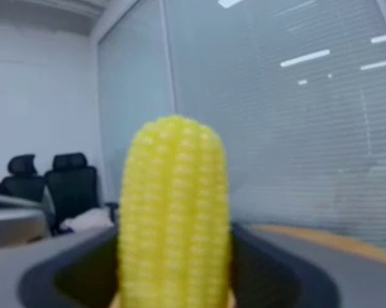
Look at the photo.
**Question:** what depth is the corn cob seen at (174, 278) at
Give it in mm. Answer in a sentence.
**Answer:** The z-distance from the camera to the corn cob seen at (174, 278) is 68 mm.

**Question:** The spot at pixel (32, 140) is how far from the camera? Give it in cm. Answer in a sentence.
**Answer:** The spot at pixel (32, 140) is at a depth of 144.4 cm.

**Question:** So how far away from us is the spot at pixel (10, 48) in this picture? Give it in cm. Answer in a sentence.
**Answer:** The estimated depth of the spot at pixel (10, 48) from the camera is 124.7 cm.

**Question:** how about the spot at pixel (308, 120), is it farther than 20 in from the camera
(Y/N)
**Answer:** Y

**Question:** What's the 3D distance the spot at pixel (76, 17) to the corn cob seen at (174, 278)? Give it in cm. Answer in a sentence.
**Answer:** The distance separating the spot at pixel (76, 17) and the corn cob seen at (174, 278) is roughly 285.6 cm.

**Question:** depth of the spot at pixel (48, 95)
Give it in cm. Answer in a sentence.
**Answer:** The estimated depth of the spot at pixel (48, 95) from the camera is 156.7 cm.

